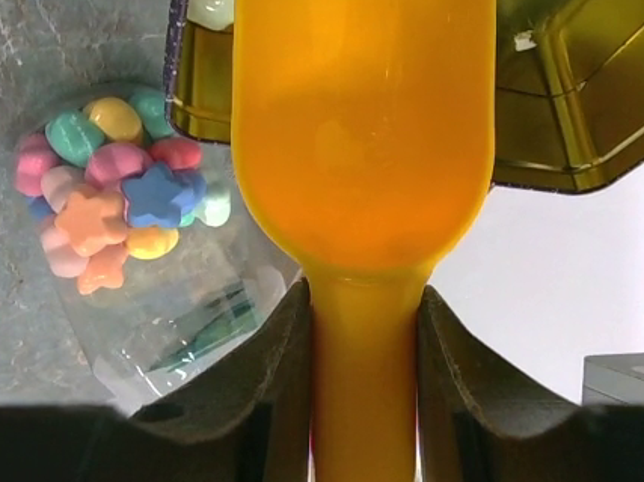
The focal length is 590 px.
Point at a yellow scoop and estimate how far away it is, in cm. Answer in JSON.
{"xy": [367, 0], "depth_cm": 10.4}
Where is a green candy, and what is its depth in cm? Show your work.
Location: (71, 134)
Endpoints: (53, 119), (92, 153)
Size in pixels = sqrt((92 - 53)**2 + (153 - 119)**2) = 52 px
Physical size ~ 1.7 cm
Distance = focal length * physical size / size in pixels = 590 * 1.7 / 52 = 19.3 cm
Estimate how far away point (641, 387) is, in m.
0.189
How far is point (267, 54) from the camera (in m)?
0.105
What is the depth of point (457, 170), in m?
0.113
